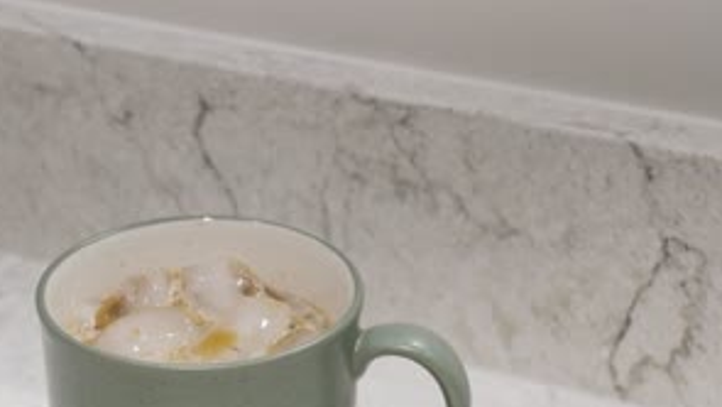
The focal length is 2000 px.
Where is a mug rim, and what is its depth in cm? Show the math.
Position in the image: (194, 366)
Endpoints: (35, 297), (363, 300)
Apparent span = √((363 - 35)² + (300 - 297)²) = 328 px
Actual span ≈ 9.1 cm
Depth = focal length × actual span / apparent span = 2000 × 9.1 / 328 = 55.5 cm
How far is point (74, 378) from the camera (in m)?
0.545
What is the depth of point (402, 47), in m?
0.696
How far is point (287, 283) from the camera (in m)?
0.601
